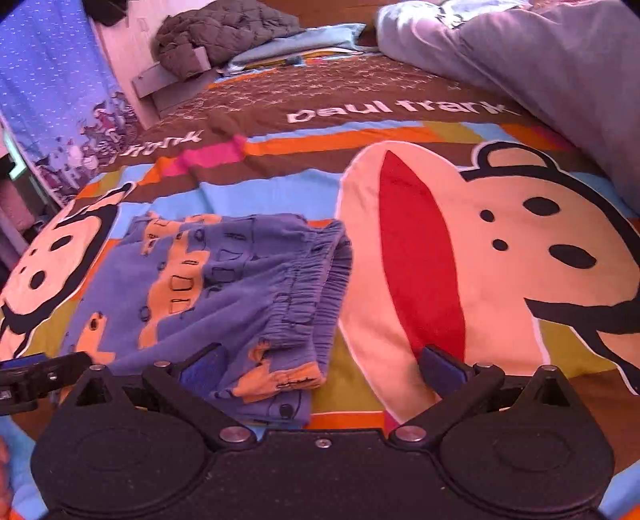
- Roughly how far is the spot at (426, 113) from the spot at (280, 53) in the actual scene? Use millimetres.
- 1125 millimetres
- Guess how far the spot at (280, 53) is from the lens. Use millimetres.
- 1116 millimetres
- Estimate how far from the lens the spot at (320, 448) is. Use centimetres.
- 5.2 centimetres
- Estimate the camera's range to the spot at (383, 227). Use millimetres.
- 240 millimetres
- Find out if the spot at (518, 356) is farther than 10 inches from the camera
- nope
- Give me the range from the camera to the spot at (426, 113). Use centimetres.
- 41.3 centimetres
